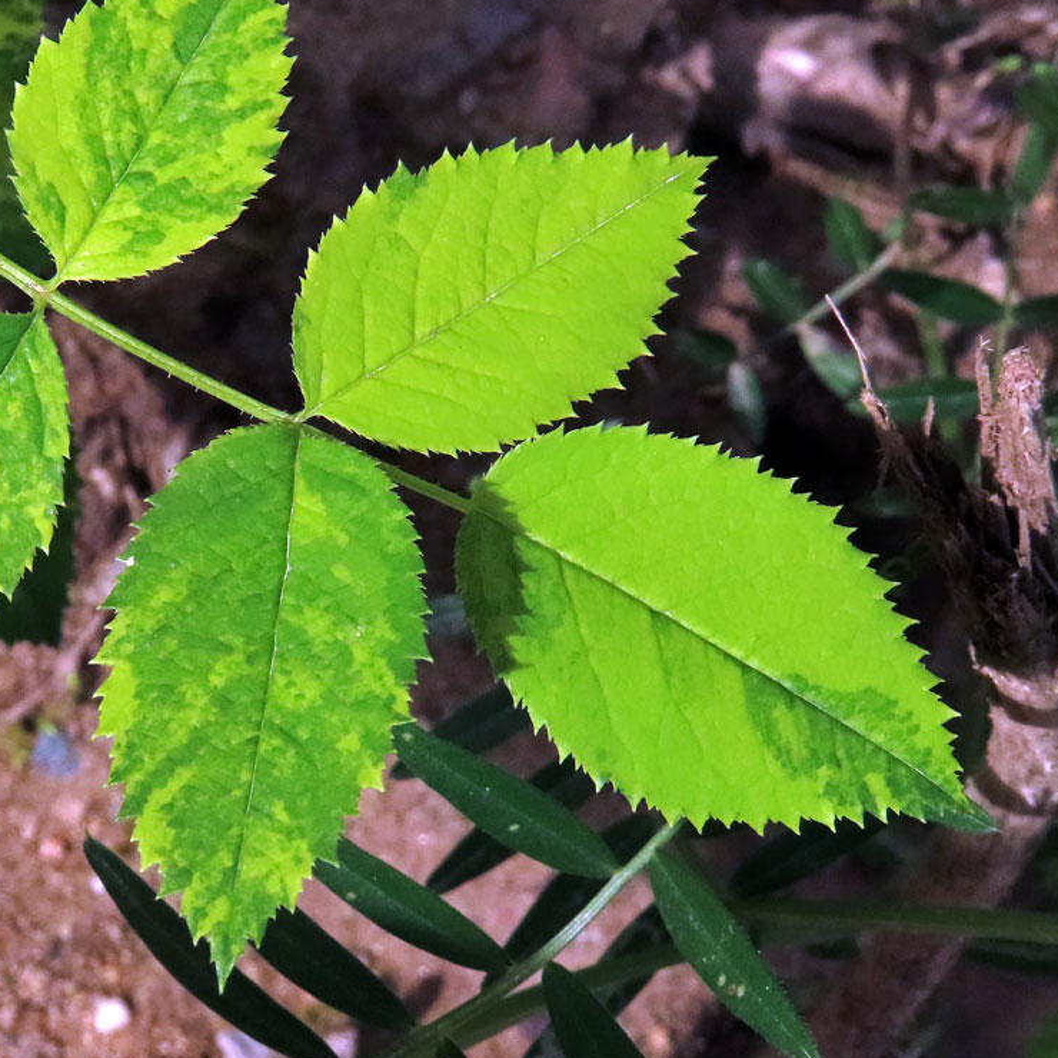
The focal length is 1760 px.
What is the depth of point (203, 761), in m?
0.10
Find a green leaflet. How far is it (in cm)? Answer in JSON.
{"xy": [259, 669], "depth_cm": 10.5}
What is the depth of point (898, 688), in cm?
10.5
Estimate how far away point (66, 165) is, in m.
0.12
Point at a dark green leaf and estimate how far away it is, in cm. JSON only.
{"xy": [503, 805], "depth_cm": 13.7}
